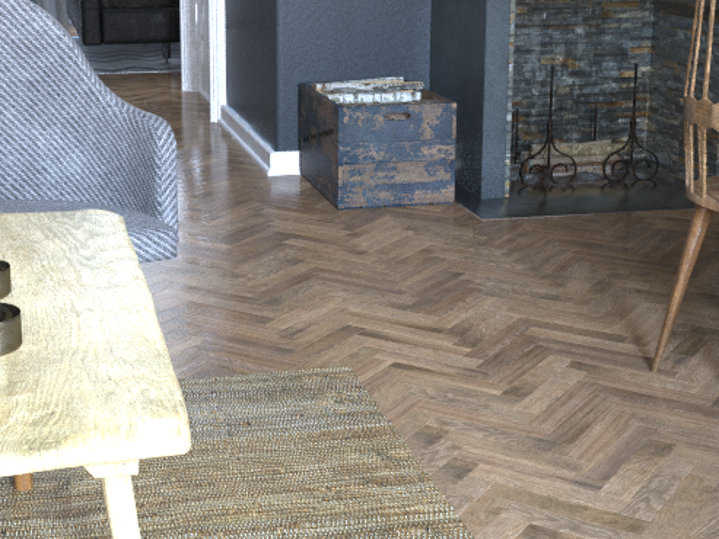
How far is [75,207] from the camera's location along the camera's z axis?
7.43ft

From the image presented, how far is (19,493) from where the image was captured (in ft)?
6.92

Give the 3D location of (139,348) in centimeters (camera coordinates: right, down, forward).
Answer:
(-20, 7, 119)

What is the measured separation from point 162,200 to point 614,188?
2413mm

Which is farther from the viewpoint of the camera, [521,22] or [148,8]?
[148,8]

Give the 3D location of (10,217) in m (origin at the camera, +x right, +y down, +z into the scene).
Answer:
(-0.45, -0.07, 1.65)

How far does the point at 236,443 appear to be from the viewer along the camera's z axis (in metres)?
2.31

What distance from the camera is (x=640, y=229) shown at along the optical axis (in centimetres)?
383

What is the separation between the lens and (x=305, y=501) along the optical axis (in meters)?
2.10

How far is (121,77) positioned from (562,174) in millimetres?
3251

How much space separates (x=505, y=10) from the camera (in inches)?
158

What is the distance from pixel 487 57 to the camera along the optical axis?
4.05m

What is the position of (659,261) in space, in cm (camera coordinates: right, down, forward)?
(80, -2, 350)

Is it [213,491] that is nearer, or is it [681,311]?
[213,491]

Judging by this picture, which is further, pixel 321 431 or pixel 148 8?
pixel 148 8

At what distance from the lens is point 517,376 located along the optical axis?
2.66 m

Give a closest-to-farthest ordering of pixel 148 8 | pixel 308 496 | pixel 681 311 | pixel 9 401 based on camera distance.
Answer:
pixel 9 401 < pixel 308 496 < pixel 681 311 < pixel 148 8

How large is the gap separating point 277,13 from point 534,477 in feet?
8.41

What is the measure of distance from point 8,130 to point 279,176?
2.18 m

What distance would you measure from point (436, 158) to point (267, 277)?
959 millimetres

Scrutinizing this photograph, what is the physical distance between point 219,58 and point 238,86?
12.9 inches

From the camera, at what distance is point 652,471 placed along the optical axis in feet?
7.37

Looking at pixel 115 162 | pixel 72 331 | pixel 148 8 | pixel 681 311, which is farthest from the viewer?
pixel 148 8
